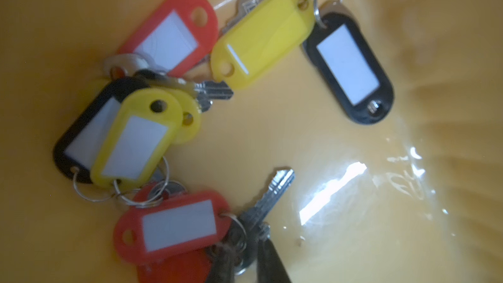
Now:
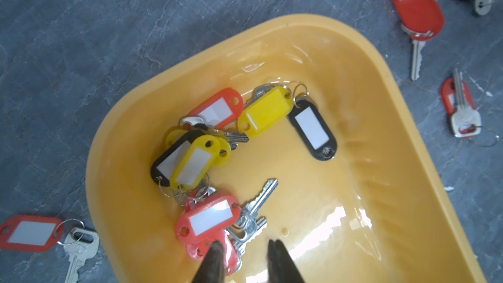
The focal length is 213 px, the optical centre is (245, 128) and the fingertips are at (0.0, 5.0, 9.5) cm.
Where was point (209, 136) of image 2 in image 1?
[157, 90]
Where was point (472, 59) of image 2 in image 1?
out of view
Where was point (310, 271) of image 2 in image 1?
out of view
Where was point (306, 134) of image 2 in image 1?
[337, 77]
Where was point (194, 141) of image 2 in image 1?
[126, 98]
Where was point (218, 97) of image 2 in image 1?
[168, 10]
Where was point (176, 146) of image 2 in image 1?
[96, 108]
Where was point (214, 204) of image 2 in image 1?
[184, 208]
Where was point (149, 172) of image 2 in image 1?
[52, 158]
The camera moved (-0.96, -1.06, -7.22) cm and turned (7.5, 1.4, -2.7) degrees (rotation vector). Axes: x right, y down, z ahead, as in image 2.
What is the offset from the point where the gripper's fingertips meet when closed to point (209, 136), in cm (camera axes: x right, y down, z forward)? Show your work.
In image 1: (157, 90)
Lens distortion: small
Without the rotation = (157, 90) rotated by (-7.5, -1.4, 2.7) degrees = (154, 114)
Shift in x = 154 - 209 = -55 px
Pixels from centre = 154 - 245 = -91 px
Depth = (focal length · move right - pixels from centre · move ahead) / shift = (213 · (-0.96) - (-91) · (-7.22)) / (-55) = (-204.48 - 657.02) / (-55) = -861.5 / (-55) = 15.7 cm
Right of the camera = (x - centre x) · depth / focal length = (209 - 245) · 15.7 / 213 = -2.7 cm
Down from the camera = (y - centre y) · depth / focal length = (136 - 128) · 15.7 / 213 = 0.6 cm
Offset = (right, down, depth) - fingertips = (-2.7, 0.6, 15.7) - (0.0, 5.0, 9.5) = (-2.7, -4.4, 6.2) cm
Between the fingers? no
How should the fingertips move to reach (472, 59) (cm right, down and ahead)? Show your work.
In image 1: out of view, so can't triangulate
Estimated depth ≈ 18.0 cm
Right of the camera ≈ 19.3 cm
Down from the camera ≈ -5.5 cm
Offset = (right, down, depth) - fingertips = (19.3, -5.5, 18.0) - (0.0, 5.0, 9.5) = (19.3, -10.5, 8.5) cm
Between the fingers? no
